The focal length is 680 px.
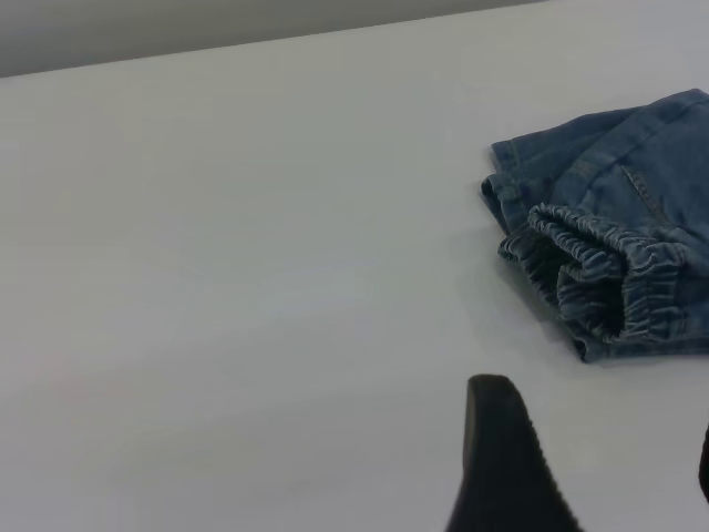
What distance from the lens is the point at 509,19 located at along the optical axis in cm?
73.4

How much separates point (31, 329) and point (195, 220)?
148 mm

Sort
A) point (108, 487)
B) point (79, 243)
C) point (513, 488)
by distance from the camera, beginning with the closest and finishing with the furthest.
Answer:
point (513, 488)
point (108, 487)
point (79, 243)

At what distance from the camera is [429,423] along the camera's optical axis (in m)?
0.456

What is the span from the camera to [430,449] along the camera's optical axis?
1.461ft

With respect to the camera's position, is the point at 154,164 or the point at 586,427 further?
the point at 154,164

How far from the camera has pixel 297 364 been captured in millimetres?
486

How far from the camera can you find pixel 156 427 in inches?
18.05

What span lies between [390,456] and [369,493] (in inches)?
1.08

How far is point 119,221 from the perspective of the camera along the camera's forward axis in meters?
0.562

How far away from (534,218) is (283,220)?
0.205 meters

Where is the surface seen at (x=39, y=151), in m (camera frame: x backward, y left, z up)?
(-0.606, 0.284, 0.109)

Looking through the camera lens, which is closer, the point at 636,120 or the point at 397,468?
the point at 397,468

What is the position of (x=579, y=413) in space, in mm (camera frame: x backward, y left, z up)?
(-459, -147, -94)

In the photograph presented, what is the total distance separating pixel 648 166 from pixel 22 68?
0.613m

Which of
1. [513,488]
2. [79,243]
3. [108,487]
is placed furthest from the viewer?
[79,243]

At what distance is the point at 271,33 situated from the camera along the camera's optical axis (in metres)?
0.756

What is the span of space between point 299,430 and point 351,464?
4.3 cm

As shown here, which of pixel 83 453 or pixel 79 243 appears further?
pixel 79 243

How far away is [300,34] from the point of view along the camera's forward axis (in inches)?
30.18

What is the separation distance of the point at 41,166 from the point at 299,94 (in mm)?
240

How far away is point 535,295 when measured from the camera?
515 millimetres

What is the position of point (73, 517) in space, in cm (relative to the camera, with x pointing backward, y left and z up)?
(-42.5, 17.8, -15.1)
